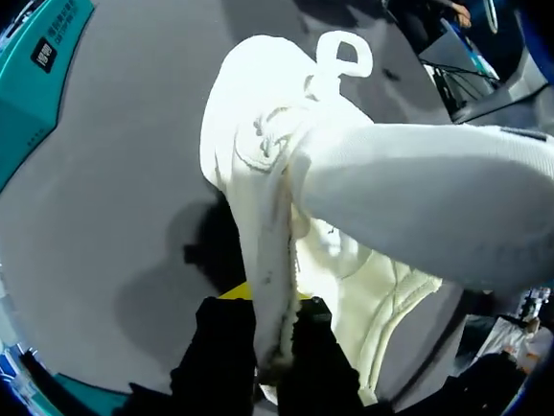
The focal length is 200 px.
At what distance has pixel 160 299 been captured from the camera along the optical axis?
0.529ft

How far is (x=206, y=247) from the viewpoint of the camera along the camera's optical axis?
0.171 metres

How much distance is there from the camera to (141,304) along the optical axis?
0.157m

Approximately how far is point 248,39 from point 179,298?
0.290 metres

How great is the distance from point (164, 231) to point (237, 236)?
68 millimetres

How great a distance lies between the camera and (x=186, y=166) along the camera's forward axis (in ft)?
0.552

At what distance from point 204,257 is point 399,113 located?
28.5 cm

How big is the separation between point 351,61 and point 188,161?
0.766 feet

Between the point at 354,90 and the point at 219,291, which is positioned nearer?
the point at 219,291

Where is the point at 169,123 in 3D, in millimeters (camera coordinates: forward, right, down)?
(165, -104, -82)

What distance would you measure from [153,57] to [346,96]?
23.6 centimetres

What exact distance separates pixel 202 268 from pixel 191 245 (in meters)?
0.023

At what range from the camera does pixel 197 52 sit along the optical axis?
0.169 m

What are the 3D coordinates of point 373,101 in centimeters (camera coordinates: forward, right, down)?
(20.4, 11.9, -13.0)

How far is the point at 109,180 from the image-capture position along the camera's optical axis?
6.02 inches

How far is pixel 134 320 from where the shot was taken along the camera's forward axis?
0.505ft

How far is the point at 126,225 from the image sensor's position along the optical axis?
6.17 inches

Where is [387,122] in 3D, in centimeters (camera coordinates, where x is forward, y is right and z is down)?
(20.6, 13.6, -10.4)

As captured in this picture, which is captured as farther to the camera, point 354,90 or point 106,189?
point 354,90

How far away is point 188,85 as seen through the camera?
0.168 metres

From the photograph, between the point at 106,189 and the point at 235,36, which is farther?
the point at 235,36
